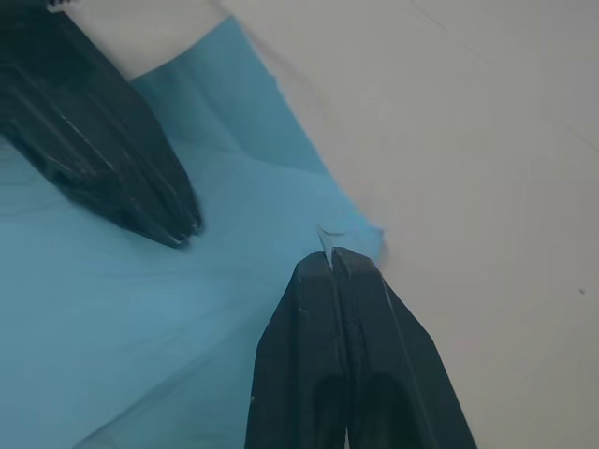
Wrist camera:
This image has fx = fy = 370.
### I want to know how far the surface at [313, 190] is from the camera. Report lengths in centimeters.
12.2 centimeters

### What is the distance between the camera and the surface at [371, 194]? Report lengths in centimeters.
13.2 centimeters

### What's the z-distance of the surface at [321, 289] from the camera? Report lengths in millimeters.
72 millimeters

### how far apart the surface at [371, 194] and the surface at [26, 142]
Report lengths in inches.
4.0 inches

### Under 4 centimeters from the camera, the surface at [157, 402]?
no

